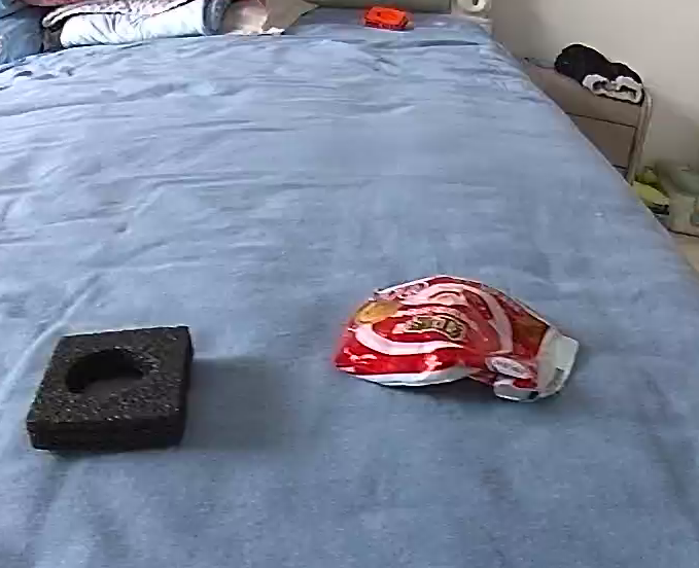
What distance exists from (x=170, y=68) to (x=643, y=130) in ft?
4.279

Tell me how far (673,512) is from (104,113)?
2.497 feet

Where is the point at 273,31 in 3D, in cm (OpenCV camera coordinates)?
(-18.2, -59.6, 139.5)

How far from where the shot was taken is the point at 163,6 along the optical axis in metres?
1.393

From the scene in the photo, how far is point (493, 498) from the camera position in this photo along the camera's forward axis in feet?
0.752

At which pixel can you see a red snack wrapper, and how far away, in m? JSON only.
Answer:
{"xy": [450, 336], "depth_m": 0.290}

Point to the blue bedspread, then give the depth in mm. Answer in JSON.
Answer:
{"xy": [295, 192], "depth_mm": 501}

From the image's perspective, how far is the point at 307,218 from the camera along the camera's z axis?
17.99 inches

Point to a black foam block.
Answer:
(112, 390)

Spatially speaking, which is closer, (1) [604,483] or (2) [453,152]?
(1) [604,483]

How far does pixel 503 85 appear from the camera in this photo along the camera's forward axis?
3.194ft

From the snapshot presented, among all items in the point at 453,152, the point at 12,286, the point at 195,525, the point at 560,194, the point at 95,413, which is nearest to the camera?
the point at 195,525

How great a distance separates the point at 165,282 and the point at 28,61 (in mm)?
1245

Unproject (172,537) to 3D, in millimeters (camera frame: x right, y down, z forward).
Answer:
(-65, 87, 207)

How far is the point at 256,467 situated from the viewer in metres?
0.240

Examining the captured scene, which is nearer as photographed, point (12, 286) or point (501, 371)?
point (501, 371)

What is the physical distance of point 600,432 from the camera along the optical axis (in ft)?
0.886

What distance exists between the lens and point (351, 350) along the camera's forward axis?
0.997 feet

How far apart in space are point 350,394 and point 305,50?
3.320ft

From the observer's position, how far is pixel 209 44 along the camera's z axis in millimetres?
1253
